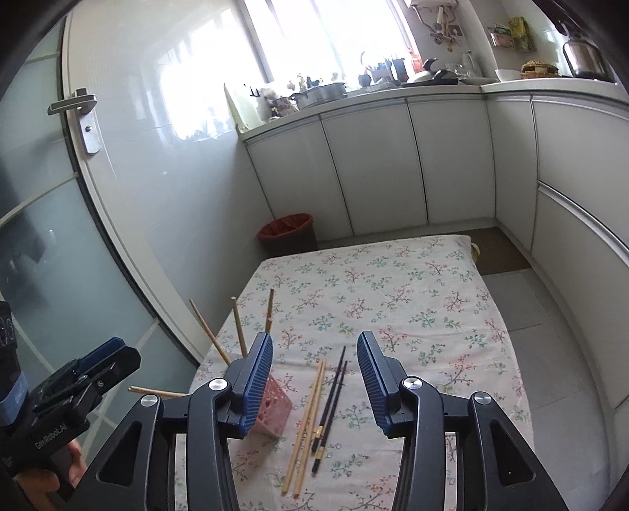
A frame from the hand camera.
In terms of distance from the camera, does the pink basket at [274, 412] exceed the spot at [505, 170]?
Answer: No
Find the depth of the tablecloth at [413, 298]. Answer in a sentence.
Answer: From the lens, the tablecloth at [413, 298] is about 46.0 cm away.
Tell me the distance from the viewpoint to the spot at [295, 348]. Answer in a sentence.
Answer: The distance between the lens and the spot at [295, 348] is 45.0 cm.
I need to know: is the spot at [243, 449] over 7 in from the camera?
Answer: Yes
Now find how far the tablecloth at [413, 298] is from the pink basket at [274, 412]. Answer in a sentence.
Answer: Taking depth into account, the pink basket at [274, 412] and the tablecloth at [413, 298] are 33.4 cm apart.
